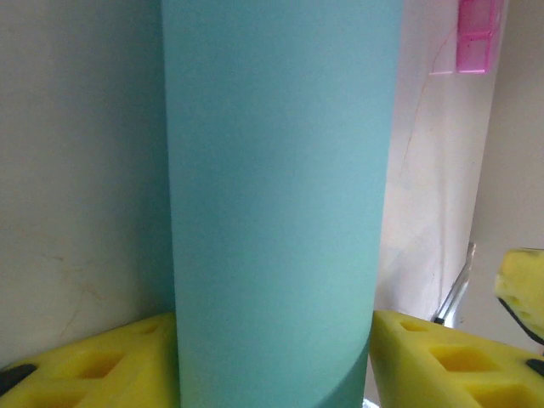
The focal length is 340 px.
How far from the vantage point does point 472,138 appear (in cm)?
38.2

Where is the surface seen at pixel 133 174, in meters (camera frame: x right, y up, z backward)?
(-0.033, 0.007, -0.079)

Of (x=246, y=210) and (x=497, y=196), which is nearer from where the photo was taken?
(x=246, y=210)

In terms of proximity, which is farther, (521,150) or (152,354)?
(521,150)

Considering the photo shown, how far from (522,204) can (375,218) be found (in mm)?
568

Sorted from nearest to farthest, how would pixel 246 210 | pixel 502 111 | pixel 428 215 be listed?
pixel 246 210, pixel 428 215, pixel 502 111

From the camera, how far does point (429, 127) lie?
248 mm

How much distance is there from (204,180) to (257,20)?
0.03m

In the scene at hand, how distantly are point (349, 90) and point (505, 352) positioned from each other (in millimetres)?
60

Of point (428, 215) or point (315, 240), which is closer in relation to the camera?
point (315, 240)

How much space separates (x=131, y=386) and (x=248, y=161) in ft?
0.15

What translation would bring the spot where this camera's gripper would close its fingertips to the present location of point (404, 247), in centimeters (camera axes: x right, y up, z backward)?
(10.0, 0.1, -16.3)

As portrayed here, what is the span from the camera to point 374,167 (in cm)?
7.1

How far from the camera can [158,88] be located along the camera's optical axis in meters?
0.08

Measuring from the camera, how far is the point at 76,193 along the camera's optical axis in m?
0.07

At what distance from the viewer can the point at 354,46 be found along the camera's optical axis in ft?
0.20

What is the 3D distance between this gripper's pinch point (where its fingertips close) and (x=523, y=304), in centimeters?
16.8

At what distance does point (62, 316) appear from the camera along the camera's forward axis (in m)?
0.07

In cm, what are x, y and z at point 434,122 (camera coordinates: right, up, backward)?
(12.6, 6.3, -25.8)

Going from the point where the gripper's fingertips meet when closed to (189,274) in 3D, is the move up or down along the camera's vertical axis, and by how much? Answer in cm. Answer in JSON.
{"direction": "up", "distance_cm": 2.0}

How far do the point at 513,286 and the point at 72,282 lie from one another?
8.38 inches

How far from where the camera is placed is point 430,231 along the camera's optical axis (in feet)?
1.01

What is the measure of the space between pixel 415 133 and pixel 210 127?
20.1cm

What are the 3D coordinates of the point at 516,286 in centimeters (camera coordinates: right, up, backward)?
(13.6, -4.6, -18.5)

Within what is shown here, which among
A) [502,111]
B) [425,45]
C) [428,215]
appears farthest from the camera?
[502,111]

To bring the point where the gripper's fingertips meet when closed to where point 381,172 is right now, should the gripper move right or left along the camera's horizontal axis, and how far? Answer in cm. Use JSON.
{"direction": "right", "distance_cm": 2.2}

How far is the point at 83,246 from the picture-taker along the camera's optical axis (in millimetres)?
73
